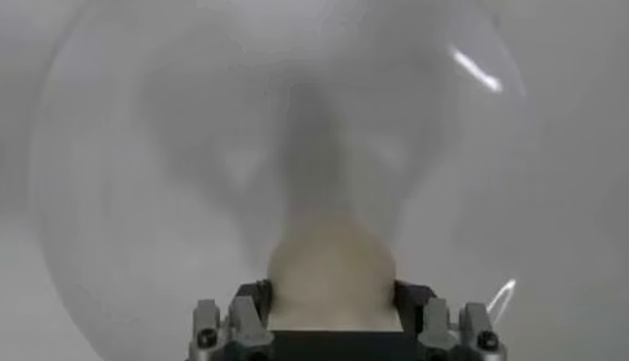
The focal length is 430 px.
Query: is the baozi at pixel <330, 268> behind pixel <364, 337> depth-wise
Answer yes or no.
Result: Yes
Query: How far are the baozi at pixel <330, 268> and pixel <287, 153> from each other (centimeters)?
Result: 8.2 cm
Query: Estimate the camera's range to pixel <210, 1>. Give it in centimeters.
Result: 25.7 cm
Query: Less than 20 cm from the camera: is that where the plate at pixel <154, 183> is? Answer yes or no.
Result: No
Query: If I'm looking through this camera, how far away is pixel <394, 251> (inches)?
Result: 11.1 in
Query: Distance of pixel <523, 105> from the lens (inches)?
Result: 11.3 in
